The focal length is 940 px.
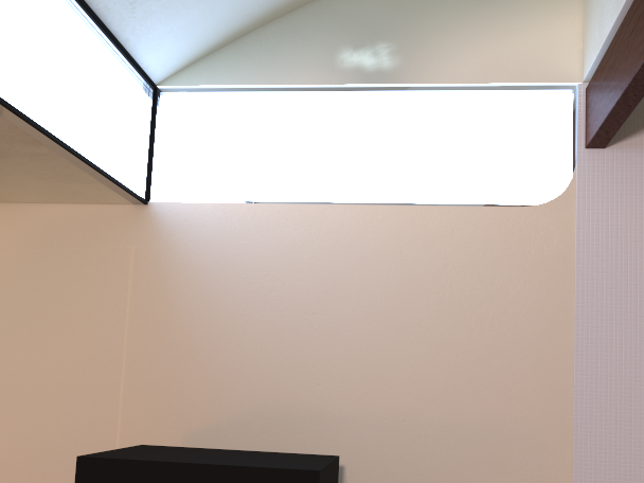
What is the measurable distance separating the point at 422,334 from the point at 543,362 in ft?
1.82

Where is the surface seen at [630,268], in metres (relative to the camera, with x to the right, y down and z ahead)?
(1.38, 0.12, 4.29)

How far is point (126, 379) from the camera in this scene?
4.43 m

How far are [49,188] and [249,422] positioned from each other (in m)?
1.43

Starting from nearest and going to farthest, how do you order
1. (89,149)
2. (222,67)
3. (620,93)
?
(620,93), (89,149), (222,67)

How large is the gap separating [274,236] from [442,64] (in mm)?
1153

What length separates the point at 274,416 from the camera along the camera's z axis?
4332 mm

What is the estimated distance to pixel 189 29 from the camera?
4380 mm

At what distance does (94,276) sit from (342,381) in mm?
1315

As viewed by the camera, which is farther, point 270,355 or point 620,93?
point 270,355

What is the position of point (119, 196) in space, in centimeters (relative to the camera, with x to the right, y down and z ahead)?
(-96, -21, 441)

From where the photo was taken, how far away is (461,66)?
458cm

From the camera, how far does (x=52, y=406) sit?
14.6 feet

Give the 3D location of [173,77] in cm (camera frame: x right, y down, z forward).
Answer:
(-75, -82, 472)

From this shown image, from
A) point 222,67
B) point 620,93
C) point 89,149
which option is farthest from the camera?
point 222,67

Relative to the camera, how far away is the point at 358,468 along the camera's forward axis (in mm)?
4259

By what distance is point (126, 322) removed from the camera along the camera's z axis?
4483mm

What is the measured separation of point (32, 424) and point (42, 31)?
1976 mm

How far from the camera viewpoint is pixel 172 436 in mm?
4368

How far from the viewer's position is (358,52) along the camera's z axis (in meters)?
4.64

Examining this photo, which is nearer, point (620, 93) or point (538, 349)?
point (620, 93)

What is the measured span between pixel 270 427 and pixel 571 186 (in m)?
1.77
